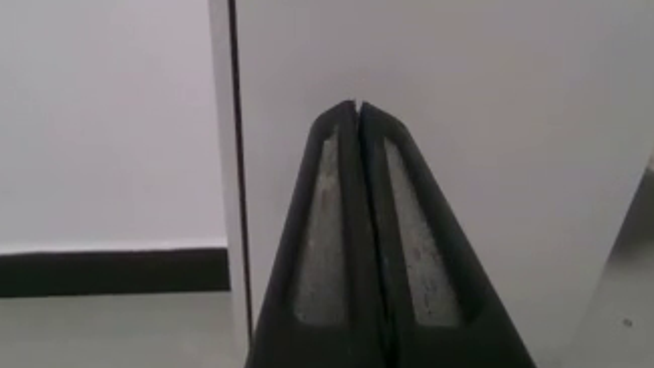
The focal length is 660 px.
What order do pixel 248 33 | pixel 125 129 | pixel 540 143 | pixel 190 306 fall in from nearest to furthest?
pixel 248 33, pixel 540 143, pixel 125 129, pixel 190 306

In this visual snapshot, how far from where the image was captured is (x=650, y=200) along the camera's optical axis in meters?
0.69

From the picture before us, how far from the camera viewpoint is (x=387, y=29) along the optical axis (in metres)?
0.29

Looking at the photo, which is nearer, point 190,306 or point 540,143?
point 540,143

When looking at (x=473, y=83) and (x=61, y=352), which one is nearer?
(x=473, y=83)

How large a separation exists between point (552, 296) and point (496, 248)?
68 mm

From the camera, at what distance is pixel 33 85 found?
22.22 inches

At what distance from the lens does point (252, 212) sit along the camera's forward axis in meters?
0.34

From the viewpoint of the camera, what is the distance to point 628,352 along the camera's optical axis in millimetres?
571

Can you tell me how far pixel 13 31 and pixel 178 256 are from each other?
11.01 inches

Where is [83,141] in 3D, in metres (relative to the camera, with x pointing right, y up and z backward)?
(-0.227, 0.039, -0.606)

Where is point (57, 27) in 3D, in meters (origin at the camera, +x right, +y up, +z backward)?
(-0.224, 0.130, -0.533)

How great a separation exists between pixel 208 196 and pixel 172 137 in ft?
0.26

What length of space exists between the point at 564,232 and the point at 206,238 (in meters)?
0.41

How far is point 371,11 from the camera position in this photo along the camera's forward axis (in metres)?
0.28

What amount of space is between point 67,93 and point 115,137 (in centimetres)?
6.0

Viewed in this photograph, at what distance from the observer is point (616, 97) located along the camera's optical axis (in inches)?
12.93

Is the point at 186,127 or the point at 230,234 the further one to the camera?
the point at 186,127

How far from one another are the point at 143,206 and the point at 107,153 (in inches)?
2.81

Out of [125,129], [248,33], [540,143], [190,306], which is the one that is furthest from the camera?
[190,306]

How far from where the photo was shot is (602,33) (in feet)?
0.99

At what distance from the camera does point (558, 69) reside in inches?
12.32

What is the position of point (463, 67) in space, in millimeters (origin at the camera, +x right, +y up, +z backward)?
(63, 54, -305)
